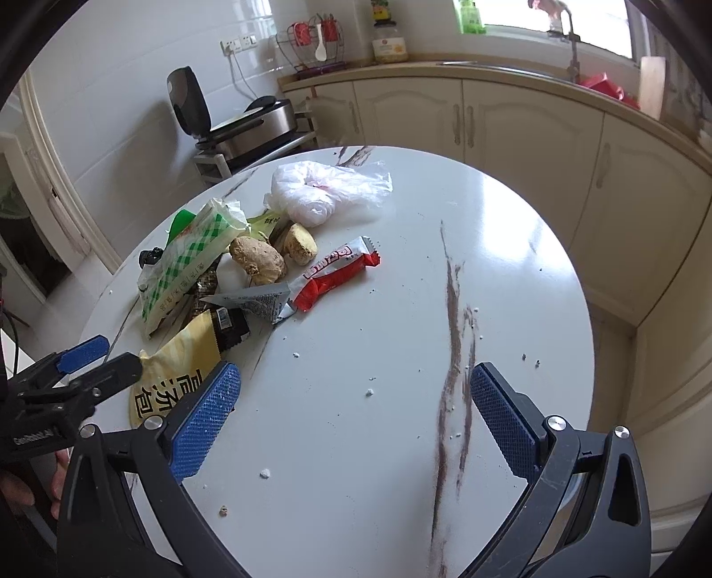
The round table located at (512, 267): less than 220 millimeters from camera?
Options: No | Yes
Yes
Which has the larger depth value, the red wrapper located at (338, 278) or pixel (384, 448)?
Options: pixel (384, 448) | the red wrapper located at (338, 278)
the red wrapper located at (338, 278)
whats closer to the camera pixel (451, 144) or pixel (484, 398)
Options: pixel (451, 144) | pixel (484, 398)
pixel (484, 398)
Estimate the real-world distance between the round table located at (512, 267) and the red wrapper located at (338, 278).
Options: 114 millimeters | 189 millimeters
114 millimeters
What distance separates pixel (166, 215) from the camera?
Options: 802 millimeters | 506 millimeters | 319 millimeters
802 millimeters
